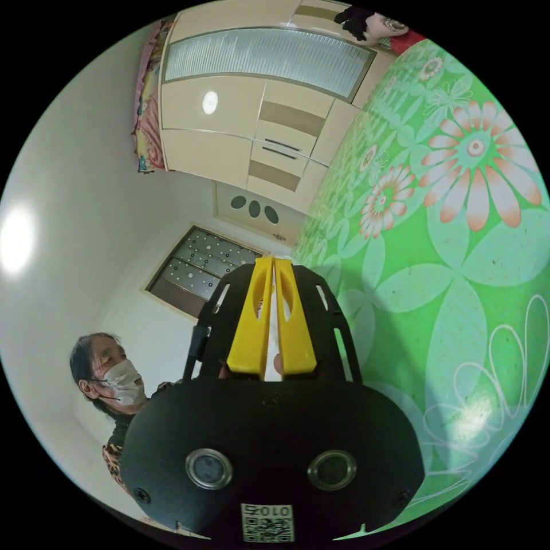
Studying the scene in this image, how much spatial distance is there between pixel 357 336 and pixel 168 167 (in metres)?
1.979

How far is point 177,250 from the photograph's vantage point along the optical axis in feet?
7.738

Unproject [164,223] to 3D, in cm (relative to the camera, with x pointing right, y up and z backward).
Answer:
(-202.5, 106.1, -239.2)

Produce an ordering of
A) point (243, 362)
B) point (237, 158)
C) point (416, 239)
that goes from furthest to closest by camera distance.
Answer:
point (237, 158) > point (416, 239) > point (243, 362)

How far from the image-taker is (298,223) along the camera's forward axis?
2160 millimetres

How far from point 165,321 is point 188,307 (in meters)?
0.378

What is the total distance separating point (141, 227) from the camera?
1.928 metres

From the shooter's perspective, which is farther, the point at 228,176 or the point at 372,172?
the point at 228,176

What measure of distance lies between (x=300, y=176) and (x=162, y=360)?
99.18 inches

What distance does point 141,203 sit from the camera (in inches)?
66.44

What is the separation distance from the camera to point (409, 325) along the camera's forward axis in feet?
0.243

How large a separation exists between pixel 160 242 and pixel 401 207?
3096 millimetres

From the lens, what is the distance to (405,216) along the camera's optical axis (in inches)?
4.03

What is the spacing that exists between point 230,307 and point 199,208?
3048mm

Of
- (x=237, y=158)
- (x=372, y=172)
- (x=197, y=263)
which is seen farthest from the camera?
(x=197, y=263)

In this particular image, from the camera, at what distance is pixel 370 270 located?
0.136 metres

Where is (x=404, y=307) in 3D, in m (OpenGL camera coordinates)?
(0.082, -0.016, -0.083)

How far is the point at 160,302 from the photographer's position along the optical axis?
192.7 centimetres

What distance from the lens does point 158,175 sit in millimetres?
1699

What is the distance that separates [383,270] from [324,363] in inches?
3.86

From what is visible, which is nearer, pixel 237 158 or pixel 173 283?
pixel 237 158

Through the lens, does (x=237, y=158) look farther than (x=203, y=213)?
No

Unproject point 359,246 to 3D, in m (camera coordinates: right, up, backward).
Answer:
(0.097, 0.041, -0.171)
